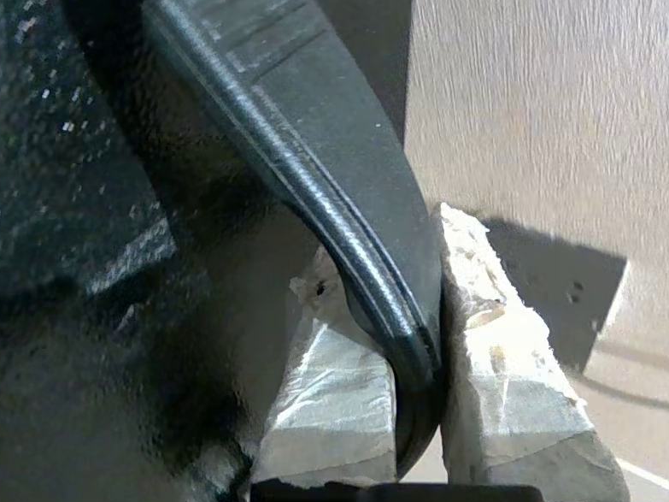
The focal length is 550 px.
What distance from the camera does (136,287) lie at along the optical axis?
0.095m

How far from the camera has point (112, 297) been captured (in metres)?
0.091

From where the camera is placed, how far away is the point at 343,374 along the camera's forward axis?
84 mm

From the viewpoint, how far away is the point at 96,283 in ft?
0.292

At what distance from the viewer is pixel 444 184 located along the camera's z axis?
0.994 feet

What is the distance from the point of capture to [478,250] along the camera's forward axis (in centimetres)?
10.6

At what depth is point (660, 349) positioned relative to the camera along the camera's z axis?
1.046 feet

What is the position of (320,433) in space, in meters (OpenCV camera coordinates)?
(-0.002, 0.025, 0.075)

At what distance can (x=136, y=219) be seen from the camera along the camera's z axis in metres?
0.090

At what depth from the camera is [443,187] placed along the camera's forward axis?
0.305m
